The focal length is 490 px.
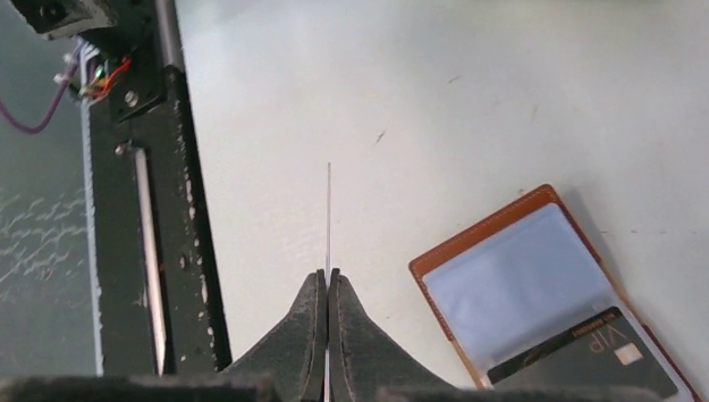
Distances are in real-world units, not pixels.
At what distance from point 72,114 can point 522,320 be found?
52.5 centimetres

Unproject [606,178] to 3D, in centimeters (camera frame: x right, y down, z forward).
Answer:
(16.2, -1.4, 32.1)

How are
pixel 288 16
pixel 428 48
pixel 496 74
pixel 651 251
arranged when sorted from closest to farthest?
pixel 651 251, pixel 496 74, pixel 428 48, pixel 288 16

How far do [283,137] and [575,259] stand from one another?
0.830ft

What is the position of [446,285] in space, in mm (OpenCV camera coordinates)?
(59, 55, 314)

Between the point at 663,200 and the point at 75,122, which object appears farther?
the point at 75,122

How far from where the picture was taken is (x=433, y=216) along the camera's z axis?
356 millimetres

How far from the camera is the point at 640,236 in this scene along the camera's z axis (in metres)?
0.303

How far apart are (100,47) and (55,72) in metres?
0.127

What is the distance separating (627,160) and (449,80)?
139 millimetres

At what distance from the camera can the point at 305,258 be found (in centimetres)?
38.4

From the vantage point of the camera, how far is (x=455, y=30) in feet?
1.308

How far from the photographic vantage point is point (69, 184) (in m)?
0.514

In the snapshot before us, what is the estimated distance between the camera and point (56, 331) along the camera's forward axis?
45.5cm

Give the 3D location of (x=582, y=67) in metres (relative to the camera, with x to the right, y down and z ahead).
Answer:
(0.158, -0.092, 0.351)

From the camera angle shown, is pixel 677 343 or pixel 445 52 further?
pixel 445 52

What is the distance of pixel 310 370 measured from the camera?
0.252 ft

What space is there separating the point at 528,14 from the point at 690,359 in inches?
10.15

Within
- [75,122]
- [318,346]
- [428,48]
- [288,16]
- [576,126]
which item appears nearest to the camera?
[318,346]

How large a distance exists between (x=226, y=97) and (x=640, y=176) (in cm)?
35.2

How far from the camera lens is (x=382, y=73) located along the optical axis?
41.2 cm

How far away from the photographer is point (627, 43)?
34.4 centimetres

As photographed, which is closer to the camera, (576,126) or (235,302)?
(576,126)
